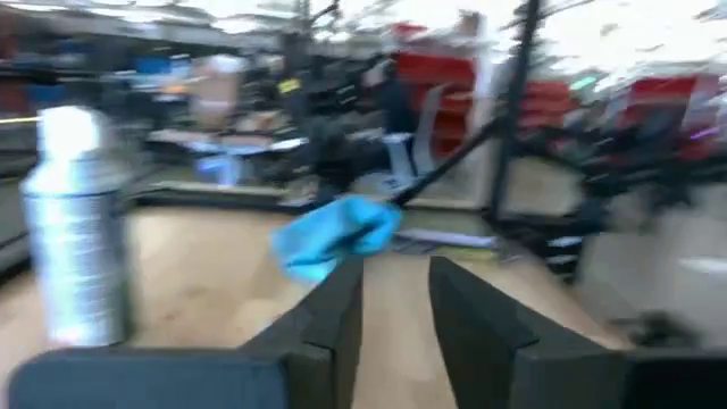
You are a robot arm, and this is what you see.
What is the distance between the camera and pixel (291,302)? (in cm)
Maybe 43.7 centimeters.
How far back from the lens is pixel (70,343)? (in cm)
Approximately 31.9 centimeters.
Which one is more distant from the lens: pixel (183,231) or pixel (72,232)?
The farther one is pixel (183,231).
is pixel (109,357) closer than 6 centimeters to the camera
yes
